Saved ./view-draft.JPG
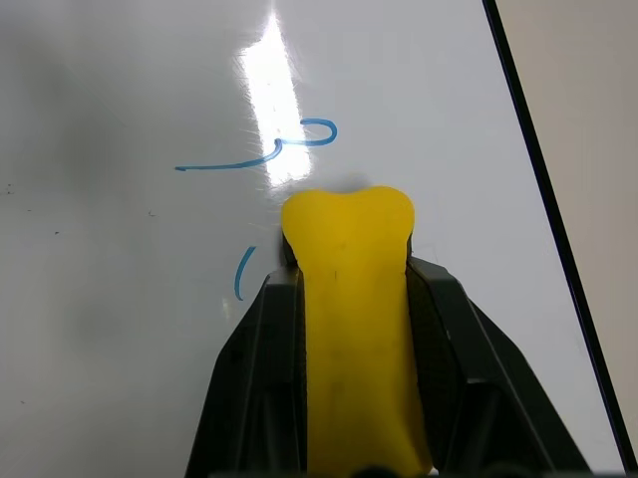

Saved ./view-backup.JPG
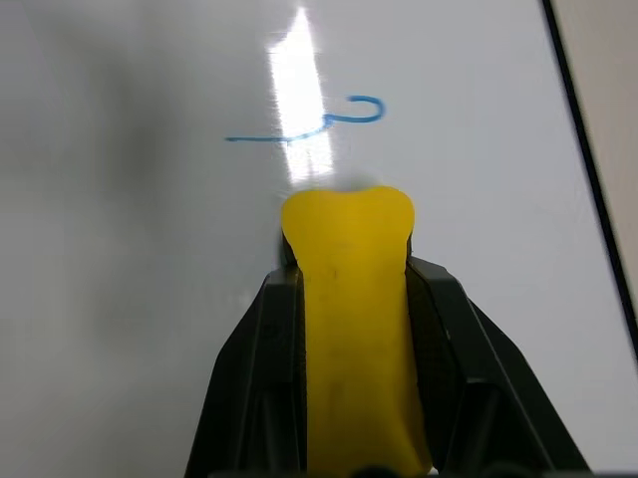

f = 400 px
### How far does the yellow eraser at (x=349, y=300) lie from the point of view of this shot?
0.087 m.

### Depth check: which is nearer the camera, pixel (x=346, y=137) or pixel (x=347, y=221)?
Pixel (x=347, y=221).

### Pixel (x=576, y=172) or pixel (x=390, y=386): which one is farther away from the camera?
Pixel (x=576, y=172).

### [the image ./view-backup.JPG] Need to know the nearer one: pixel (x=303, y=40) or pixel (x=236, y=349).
Pixel (x=236, y=349).

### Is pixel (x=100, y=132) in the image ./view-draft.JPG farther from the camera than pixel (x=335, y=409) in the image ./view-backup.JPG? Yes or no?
Yes.

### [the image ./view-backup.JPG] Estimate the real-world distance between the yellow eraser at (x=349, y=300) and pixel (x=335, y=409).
0.023 m.

